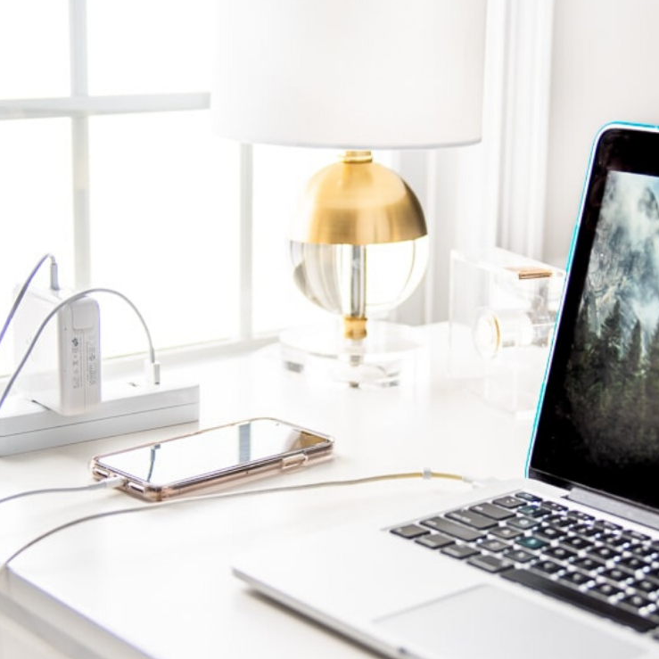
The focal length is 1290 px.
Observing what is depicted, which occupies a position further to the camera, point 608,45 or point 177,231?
point 177,231

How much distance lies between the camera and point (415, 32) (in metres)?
1.20

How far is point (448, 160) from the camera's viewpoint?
1.80 metres

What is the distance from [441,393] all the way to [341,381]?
0.34ft

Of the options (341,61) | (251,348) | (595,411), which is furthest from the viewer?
(251,348)

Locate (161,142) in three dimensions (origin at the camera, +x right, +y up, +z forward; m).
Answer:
(-0.23, 0.26, 1.80)

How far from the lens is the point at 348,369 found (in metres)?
1.33

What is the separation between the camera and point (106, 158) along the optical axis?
1.77m

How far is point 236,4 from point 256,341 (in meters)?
0.70

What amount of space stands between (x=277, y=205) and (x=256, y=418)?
1.32 meters

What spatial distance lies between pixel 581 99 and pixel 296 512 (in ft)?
3.13

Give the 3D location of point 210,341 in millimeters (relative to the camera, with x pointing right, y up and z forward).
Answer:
(-176, -17, 1917)

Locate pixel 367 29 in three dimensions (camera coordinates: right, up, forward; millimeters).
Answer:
(35, 276, 1185)

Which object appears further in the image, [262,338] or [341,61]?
[262,338]

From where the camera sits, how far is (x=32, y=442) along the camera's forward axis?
1077 mm

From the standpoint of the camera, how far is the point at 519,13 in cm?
171

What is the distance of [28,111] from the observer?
1.51m

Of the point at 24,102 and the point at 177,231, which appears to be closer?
the point at 24,102

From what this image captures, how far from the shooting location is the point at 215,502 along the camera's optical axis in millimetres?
960

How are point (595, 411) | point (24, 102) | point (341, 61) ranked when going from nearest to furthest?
point (595, 411) → point (341, 61) → point (24, 102)

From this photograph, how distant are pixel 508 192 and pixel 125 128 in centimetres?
53

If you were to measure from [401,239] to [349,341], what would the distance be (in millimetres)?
129

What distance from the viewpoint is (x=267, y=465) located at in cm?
102
